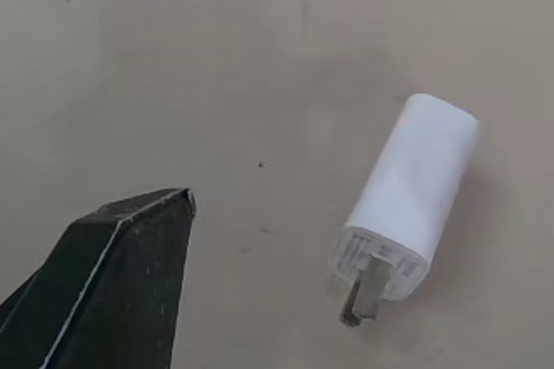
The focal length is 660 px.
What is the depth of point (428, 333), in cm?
13.4
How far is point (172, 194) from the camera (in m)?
0.097
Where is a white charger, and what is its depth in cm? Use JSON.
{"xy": [391, 234], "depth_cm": 12.2}
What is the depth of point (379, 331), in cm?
13.3
